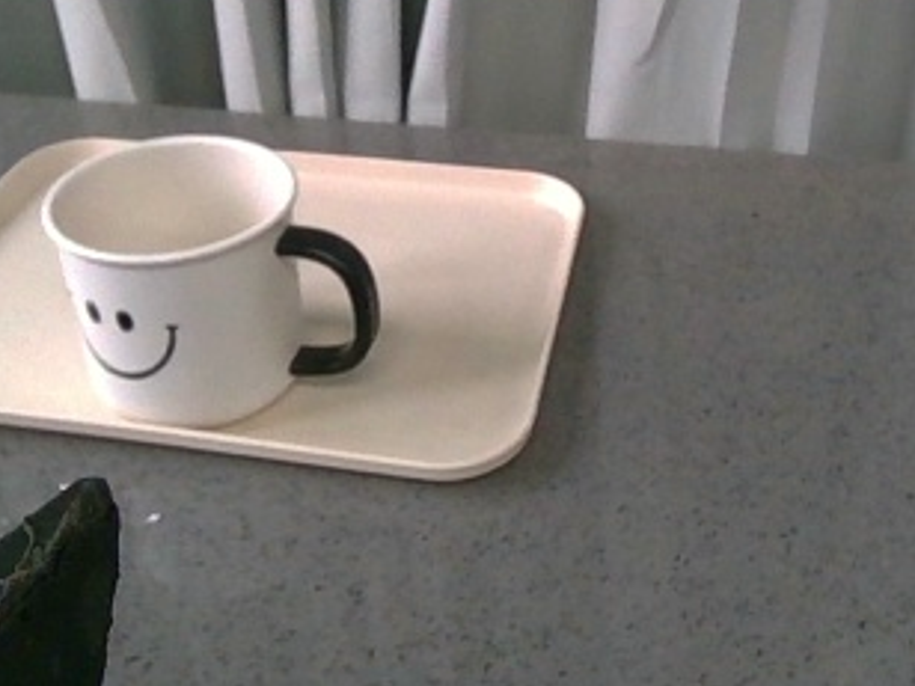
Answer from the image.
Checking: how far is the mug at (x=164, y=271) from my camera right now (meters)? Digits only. 0.421
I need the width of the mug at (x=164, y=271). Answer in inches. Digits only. 3.9
